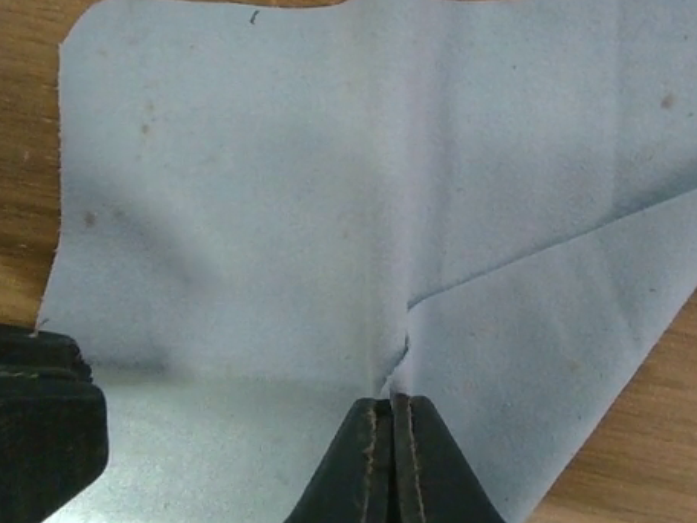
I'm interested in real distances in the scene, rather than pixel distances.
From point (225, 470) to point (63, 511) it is 1.2 in.
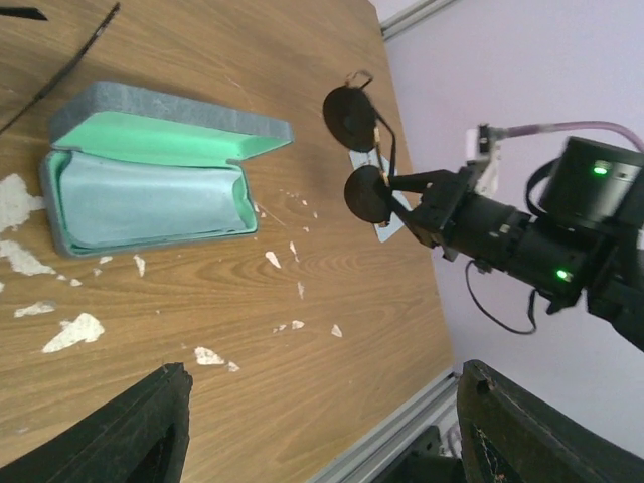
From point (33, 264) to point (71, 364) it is 2.5 in.
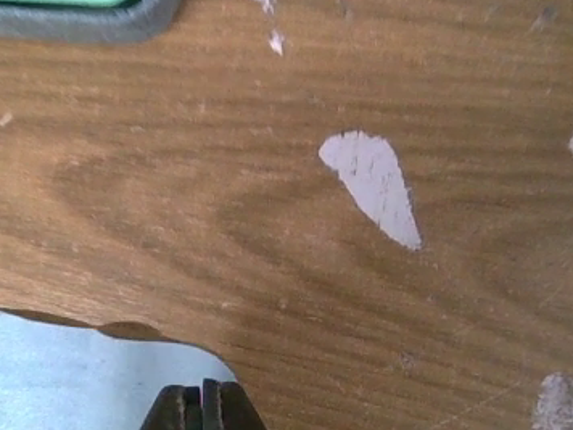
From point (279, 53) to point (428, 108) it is 1.0 in.
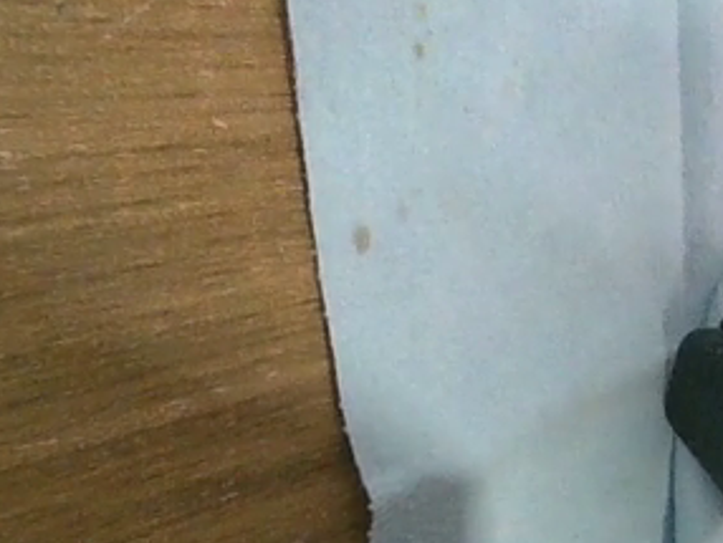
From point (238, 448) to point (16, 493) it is 0.7 in.
